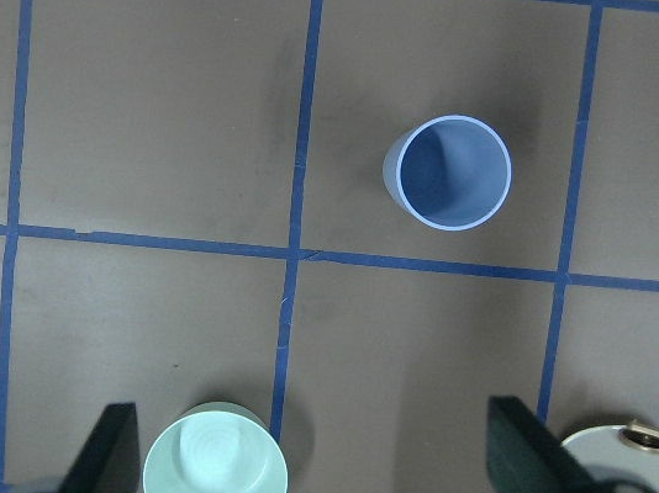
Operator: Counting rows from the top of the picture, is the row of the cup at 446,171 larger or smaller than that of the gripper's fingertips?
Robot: smaller
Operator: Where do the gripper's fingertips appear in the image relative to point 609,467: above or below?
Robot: above
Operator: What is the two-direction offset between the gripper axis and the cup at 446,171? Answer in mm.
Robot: right 138 mm; up 50 mm
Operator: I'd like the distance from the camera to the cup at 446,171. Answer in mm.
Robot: 485 mm
